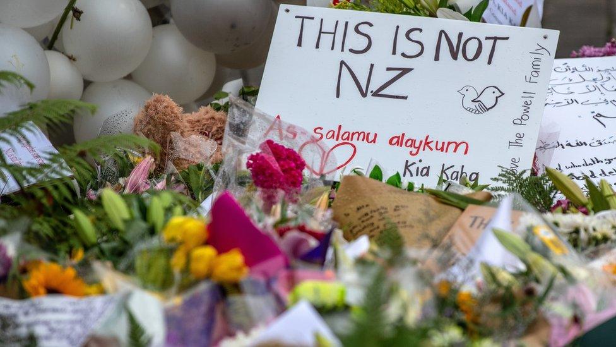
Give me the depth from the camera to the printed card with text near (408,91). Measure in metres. The range from the camera to the printed card with text near (408,91) is 2.03m.
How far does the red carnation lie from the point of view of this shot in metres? The red carnation lies at roughly 1.62m from the camera.
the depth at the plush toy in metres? The plush toy sits 2.03m from the camera.
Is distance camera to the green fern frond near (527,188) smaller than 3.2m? yes
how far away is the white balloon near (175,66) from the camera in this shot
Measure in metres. The white balloon near (175,66) appears at a camera distance of 2.46m.
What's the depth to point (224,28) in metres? Along the camera's viewing axis, point (224,28) is 2.35m out.
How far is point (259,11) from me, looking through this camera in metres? The camera is separated from point (259,11) by 2.42m.
